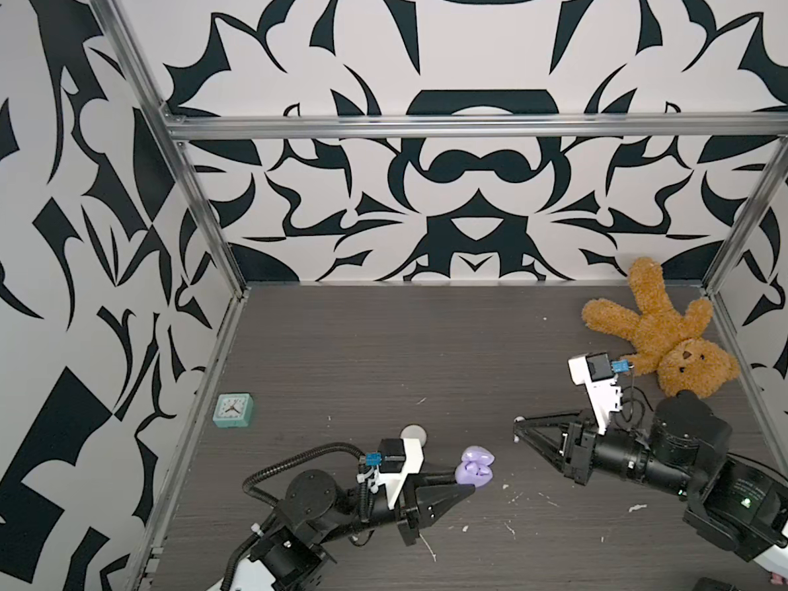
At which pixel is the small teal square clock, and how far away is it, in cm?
(235, 409), 99.0 cm
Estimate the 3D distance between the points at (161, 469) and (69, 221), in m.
0.488
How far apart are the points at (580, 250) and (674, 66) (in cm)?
43.9
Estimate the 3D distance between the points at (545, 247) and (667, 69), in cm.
44.0
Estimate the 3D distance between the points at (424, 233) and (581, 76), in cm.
46.4
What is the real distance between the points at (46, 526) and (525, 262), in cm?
103.1
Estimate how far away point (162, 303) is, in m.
0.989
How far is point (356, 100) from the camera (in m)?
0.931
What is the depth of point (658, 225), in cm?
116.3
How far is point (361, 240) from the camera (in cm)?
118.7
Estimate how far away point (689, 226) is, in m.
1.160
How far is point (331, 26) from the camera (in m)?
0.832
